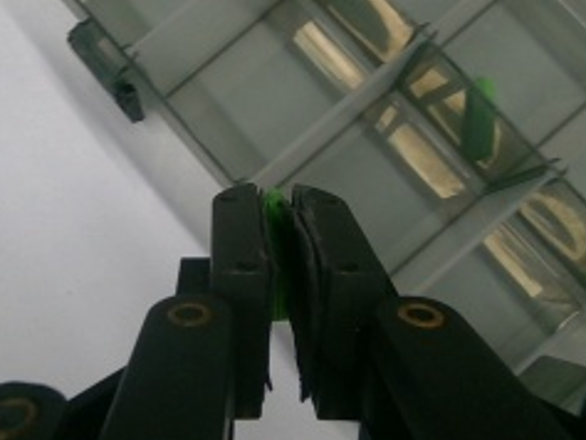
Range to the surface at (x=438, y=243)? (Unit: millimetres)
176 mm.

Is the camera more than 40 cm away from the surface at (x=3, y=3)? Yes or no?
No.

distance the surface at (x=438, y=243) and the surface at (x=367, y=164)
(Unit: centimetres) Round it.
3 cm.

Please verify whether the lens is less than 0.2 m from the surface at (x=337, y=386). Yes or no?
Yes.

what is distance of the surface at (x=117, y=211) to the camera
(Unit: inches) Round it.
7 in.

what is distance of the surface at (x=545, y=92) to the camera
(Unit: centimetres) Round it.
19 cm.

